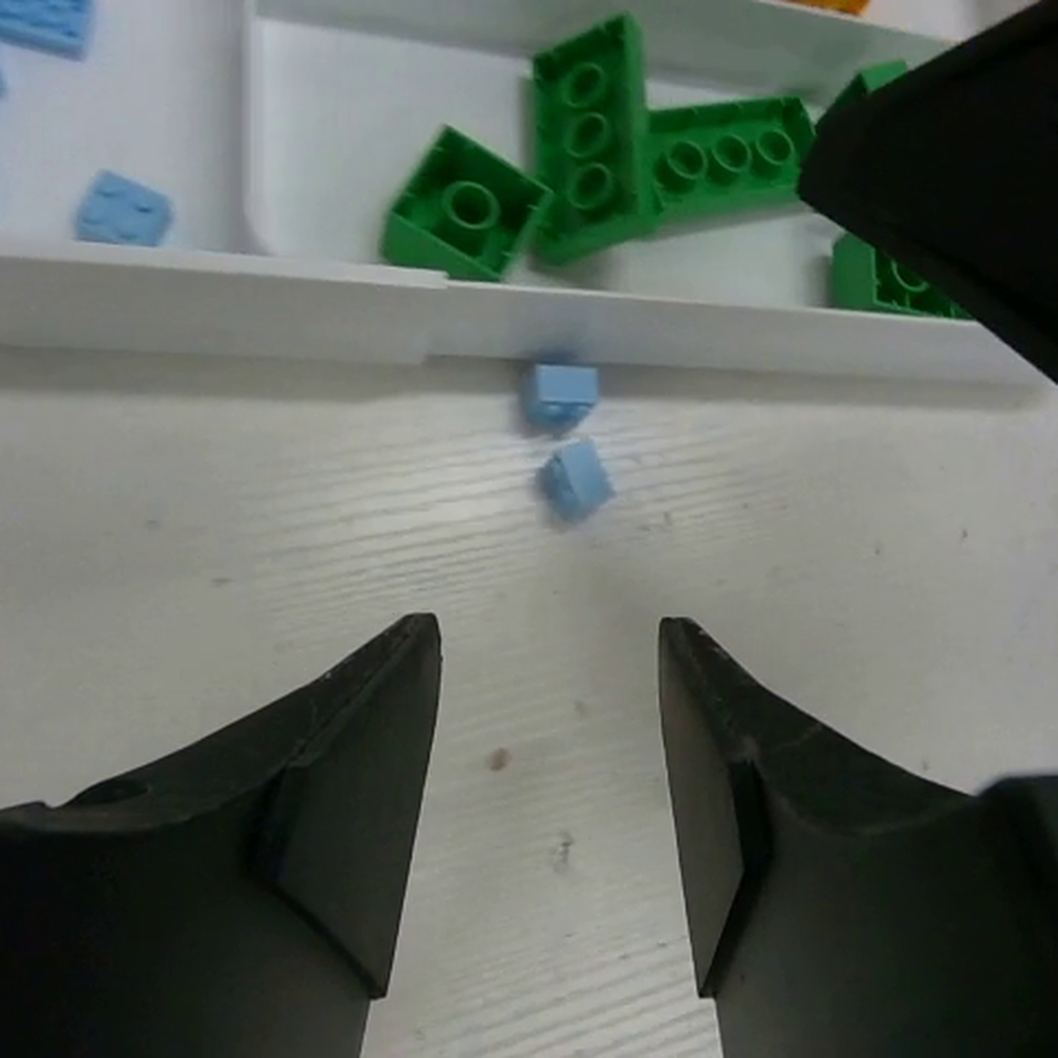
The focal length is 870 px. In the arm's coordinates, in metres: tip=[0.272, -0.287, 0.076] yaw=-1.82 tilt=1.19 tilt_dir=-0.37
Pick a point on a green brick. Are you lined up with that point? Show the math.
Green brick: pixel (468, 210)
Spot straight below the gripper: (486, 683)
Gap right in the image ≈ -0.013 m
Gap up in the image ≈ 0.116 m
Image right, in the arm's axes = (cos(yaw), sin(yaw)) = (cos(-1.82), sin(-1.82)) = (-0.247, -0.969)
Image up, in the arm's axes = (-sin(yaw), cos(yaw)) = (0.969, -0.247)
Move = gap right × image right + gap up × image up = -0.013 × (-0.247, -0.969) + 0.116 × (0.969, -0.247) = (0.116, -0.016) m
New position = tip + move = (0.272, -0.287) + (0.116, -0.016) = (0.388, -0.303) m
Length of the move = √(0.116² + (-0.016)²) = 0.117 m
Lined up (within 0.02 m)? 0.117 ≥ 0.02, so no
